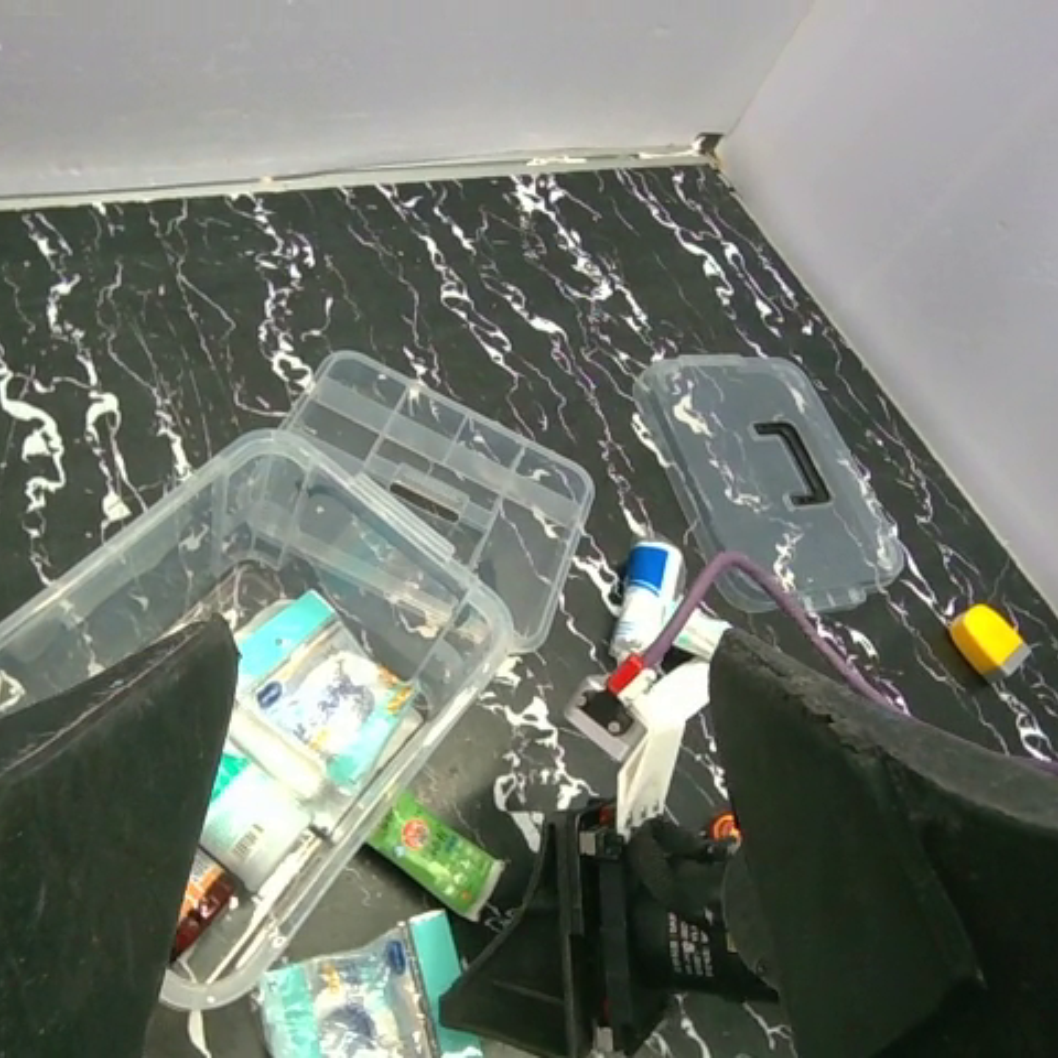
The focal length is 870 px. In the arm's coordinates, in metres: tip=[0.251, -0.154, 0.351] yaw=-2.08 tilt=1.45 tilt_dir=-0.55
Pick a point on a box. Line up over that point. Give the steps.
Box: at (122, 578)
Spot straight below the gripper: (248, 927)
Gap right in the picture ~ -0.083 m
Gap up in the picture ~ 0.126 m
Picture right, in the arm's axes = (cos(yaw), sin(yaw)) = (cos(-2.08), sin(-2.08)) = (-0.487, -0.873)
Picture up, in the arm's axes = (-sin(yaw), cos(yaw)) = (0.873, -0.487)
Move = gap right * picture right + gap up * picture up = -0.083 * (-0.487, -0.873) + 0.126 * (0.873, -0.487) = (0.150, 0.011) m
Target = tip + move = (0.251, -0.154) + (0.150, 0.011) = (0.401, -0.143) m
Length of the move = sqrt(0.150**2 + 0.011**2) = 0.150 m
Already lined up (within 0.02 m)? 0.150 >= 0.02, so no
